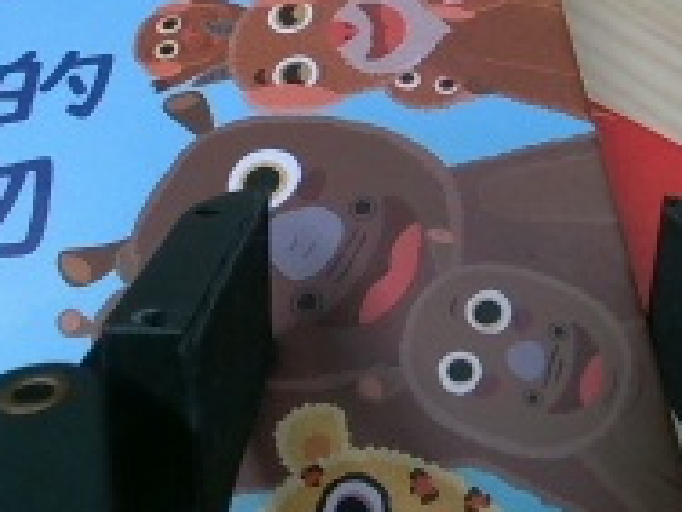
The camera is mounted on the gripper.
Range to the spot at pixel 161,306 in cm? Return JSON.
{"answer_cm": 7.1}
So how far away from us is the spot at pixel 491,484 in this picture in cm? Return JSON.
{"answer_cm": 8.5}
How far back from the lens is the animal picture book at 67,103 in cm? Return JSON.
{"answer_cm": 13.4}
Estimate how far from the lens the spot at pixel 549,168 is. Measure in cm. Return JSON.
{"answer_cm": 10.8}
